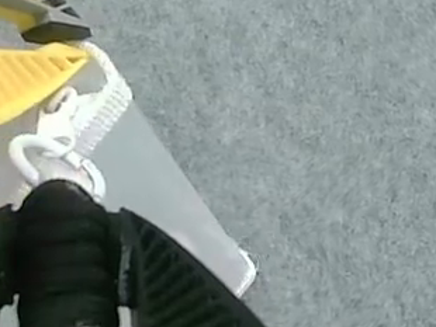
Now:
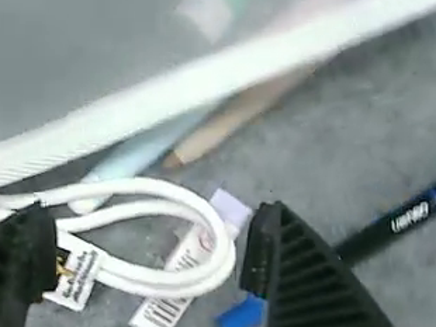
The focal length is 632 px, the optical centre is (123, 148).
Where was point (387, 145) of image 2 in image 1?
out of view
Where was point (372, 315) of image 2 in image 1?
on the gripper
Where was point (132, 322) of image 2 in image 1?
out of view
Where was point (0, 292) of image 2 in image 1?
on the gripper
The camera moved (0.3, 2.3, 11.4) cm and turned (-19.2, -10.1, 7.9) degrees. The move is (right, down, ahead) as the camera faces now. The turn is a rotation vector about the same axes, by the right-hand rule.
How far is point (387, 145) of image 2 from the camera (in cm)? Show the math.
Match in image 1: out of view, so can't triangulate
Estimated depth: about 24.2 cm
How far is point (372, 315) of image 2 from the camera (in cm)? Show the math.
Match in image 1: it moves with the camera, so can't triangulate
Estimated depth: about 9.6 cm
